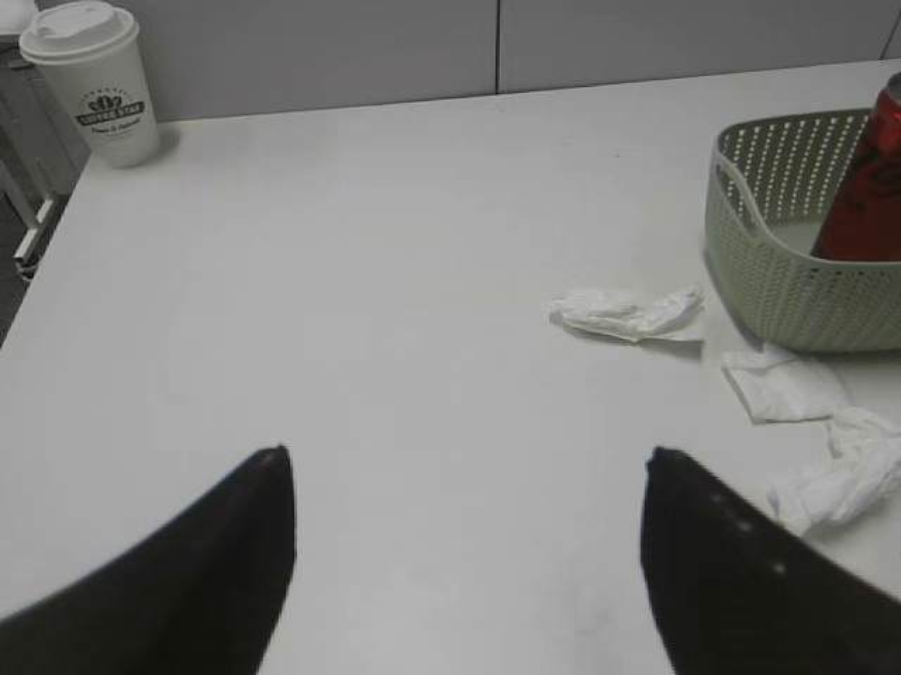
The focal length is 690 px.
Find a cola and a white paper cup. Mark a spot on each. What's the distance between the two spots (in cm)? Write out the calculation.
Cola: at (865, 183), depth ≈ 41.4 cm
White paper cup: at (96, 82), depth ≈ 55.6 cm
Difference across the image ≈ 54.0 cm
Depth difference = 55.6 − 41.4 = 14.2 cm
Straight-line distance = √(difference across the image² + depth difference²) = √(54.0² + 14.2²) = 55.8 cm
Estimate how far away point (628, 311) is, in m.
0.47
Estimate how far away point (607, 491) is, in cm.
39.1
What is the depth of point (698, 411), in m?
0.43
